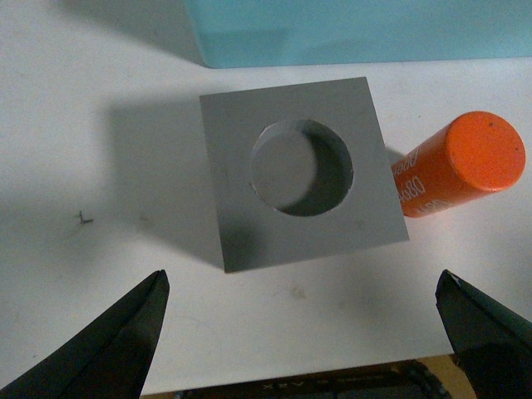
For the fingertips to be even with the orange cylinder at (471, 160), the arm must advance 7 cm.
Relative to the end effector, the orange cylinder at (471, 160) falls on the right.
